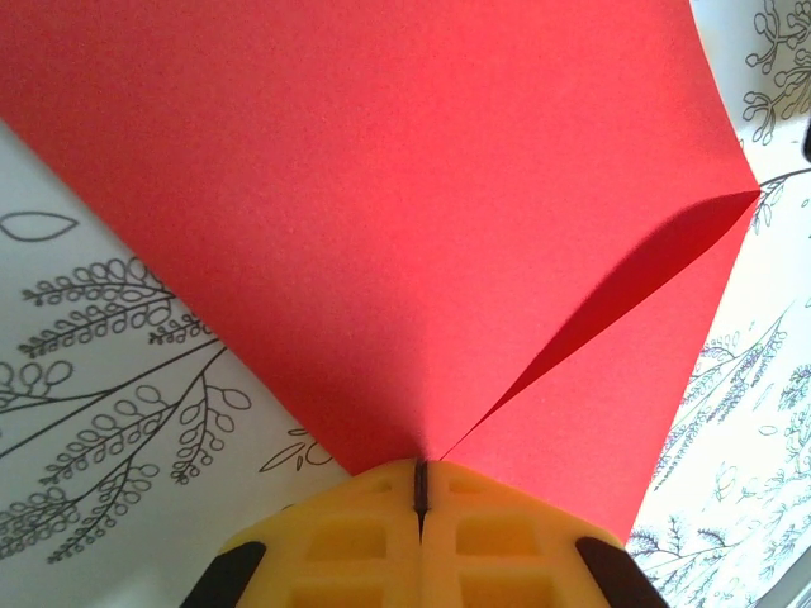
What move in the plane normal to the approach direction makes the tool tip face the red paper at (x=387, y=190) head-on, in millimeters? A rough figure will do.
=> left by 5 mm; up by 55 mm
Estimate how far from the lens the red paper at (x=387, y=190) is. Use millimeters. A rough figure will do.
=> about 72 mm
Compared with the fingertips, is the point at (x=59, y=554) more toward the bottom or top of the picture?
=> bottom
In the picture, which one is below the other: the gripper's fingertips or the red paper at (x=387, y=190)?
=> the gripper's fingertips
